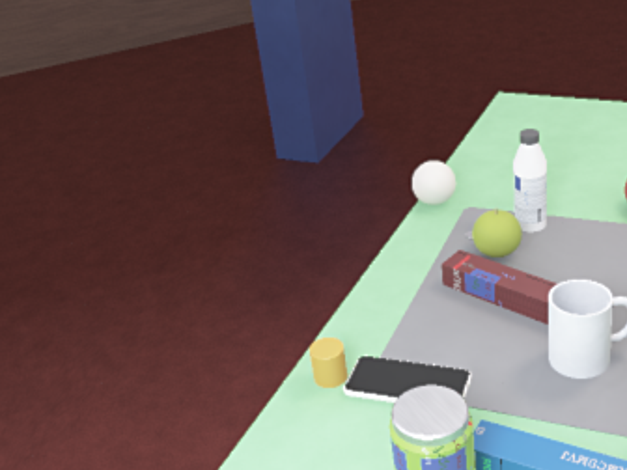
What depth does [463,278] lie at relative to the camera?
1.356m

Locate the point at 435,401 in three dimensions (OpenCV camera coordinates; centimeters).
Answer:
(12.9, 17.6, 99.7)

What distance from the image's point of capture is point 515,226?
1.403 meters

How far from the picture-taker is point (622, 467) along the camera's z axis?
3.306 feet

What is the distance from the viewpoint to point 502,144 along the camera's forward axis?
5.744ft

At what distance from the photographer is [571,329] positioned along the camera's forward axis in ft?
3.768

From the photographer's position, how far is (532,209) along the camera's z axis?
1463mm

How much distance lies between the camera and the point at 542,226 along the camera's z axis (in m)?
1.484

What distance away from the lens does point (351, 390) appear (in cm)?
121.1

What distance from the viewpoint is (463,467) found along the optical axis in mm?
986
